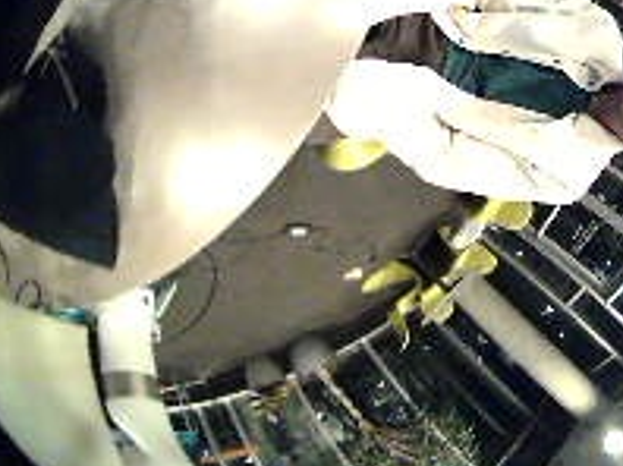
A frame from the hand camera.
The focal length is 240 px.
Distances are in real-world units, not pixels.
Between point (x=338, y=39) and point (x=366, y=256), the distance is 215 cm.
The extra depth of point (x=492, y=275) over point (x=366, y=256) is 124 cm.
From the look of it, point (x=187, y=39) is 12 cm from the camera.
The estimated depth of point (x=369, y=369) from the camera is 363 cm.
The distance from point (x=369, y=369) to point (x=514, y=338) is 216 cm.
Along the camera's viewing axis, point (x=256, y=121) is 19 cm out.
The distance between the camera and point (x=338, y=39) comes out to 16 cm.
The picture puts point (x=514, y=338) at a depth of 248 cm.
